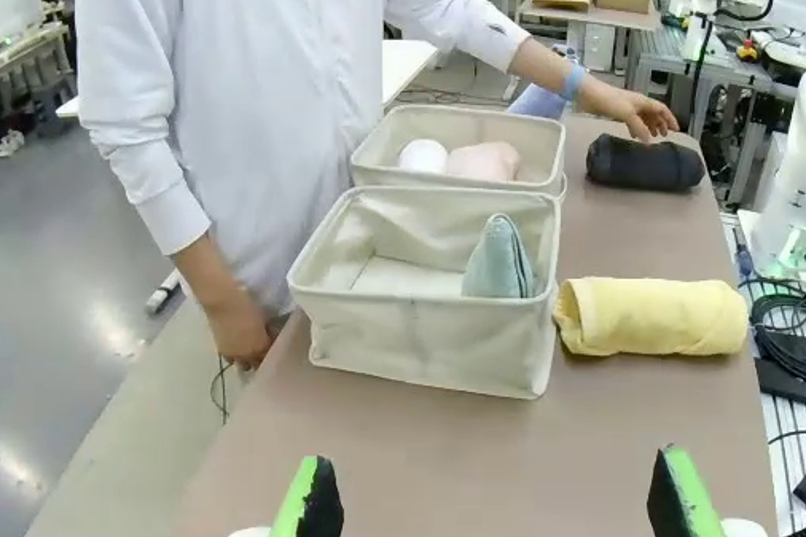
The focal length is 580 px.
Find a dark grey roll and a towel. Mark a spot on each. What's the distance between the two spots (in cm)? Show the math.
Dark grey roll: at (665, 168), depth: about 94.4 cm
Towel: at (607, 316), depth: about 64.1 cm
Difference across the image: about 30.8 cm
Depth difference = 94.4 - 64.1 = 30.3 cm
Distance = sqrt(difference across the image^2 + depth difference^2) = sqrt(30.8^2 + 30.3^2) = 43.2 cm
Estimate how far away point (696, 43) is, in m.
2.254
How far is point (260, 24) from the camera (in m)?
0.608
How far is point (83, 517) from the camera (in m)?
1.342
